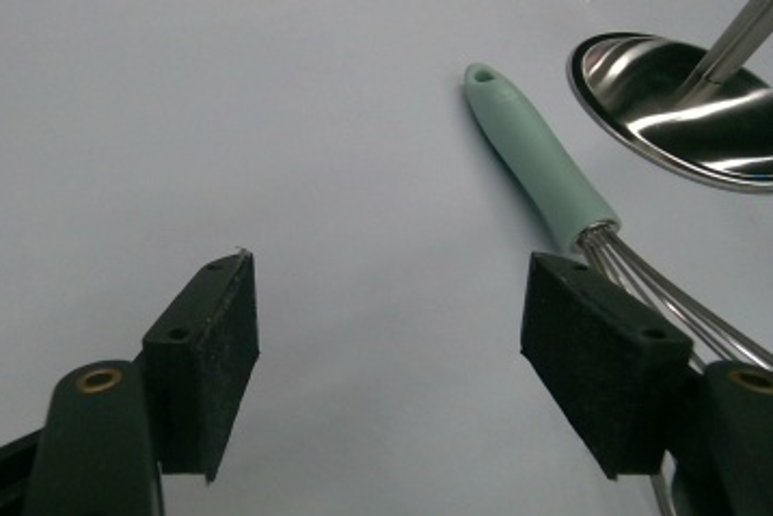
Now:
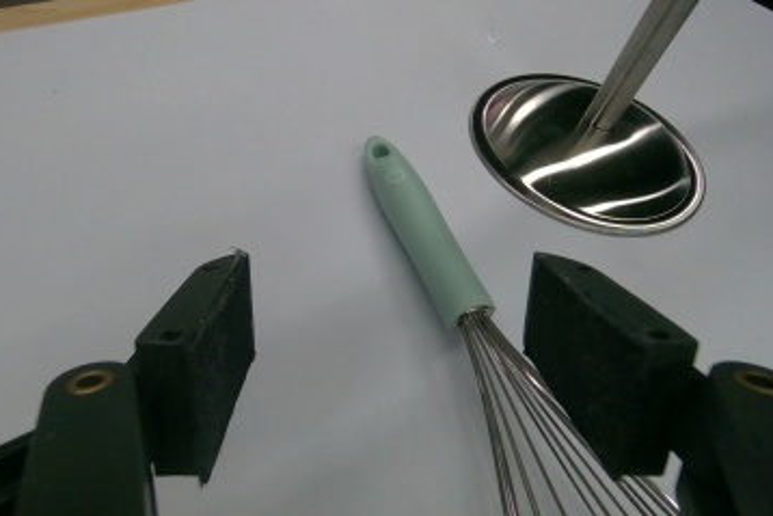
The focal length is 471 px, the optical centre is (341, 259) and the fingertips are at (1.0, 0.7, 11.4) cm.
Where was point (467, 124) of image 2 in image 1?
[565, 69]
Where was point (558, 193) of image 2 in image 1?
[667, 142]
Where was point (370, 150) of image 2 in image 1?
[471, 75]
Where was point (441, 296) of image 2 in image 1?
[555, 213]
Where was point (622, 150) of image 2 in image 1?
[740, 105]
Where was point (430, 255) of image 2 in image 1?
[545, 171]
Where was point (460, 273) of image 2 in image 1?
[578, 187]
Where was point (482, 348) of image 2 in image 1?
[614, 262]
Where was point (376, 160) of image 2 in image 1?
[479, 84]
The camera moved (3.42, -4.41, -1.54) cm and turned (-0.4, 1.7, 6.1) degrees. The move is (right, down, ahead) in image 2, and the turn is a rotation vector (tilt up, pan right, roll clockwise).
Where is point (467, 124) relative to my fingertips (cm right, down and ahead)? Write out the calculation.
Same point in image 1: (565, 69)
Lens distortion: small
Without the rotation = (565, 69) rotated by (0.4, -1.7, -6.1) degrees = (527, 46)
Disparity in y = 46 - 124 = -78 px
Pixels from centre = 46 - 259 = -213 px
Depth = (focal length · move down - pixels from centre · move ahead) / disparity = (471 · (-4.41) - (-213) · (-1.54)) / (-78) = (-2077.11 - 328.02) / (-78) = -2405.13 / (-78) = 30.8 cm
Right of the camera = (x - centre x) · depth / focal length = (467 - 341) · 30.8 / 471 = 8.2 cm
Down from the camera = (y - centre y) · depth / focal length = (124 - 259) · 30.8 / 471 = -8.8 cm
Offset = (right, down, depth) - fingertips = (8.2, -8.8, 30.8) - (1.0, 0.7, 11.4) = (7.2, -9.5, 19.4) cm
Would the fingertips close on that exact spot? no
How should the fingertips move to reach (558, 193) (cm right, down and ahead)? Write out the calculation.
Same point in image 1: (667, 142)
Lens distortion: small
Without the rotation = (667, 142) rotated by (0.4, -1.7, -6.1) degrees = (633, 108)
Disparity in y = 108 - 193 = -85 px
Pixels from centre = 108 - 259 = -151 px
Depth = (focal length · move down - pixels from centre · move ahead) / disparity = (471 · (-4.41) - (-151) · (-1.54)) / (-85) = (-2077.11 - 232.54) / (-85) = -2309.65 / (-85) = 27.2 cm
Right of the camera = (x - centre x) · depth / focal length = (558 - 341) · 27.2 / 471 = 12.5 cm
Down from the camera = (y - centre y) · depth / focal length = (193 - 259) · 27.2 / 471 = -3.8 cm
Offset = (right, down, depth) - fingertips = (12.5, -3.8, 27.2) - (1.0, 0.7, 11.4) = (11.5, -4.5, 15.8) cm
Would the fingertips close on that exact spot? no
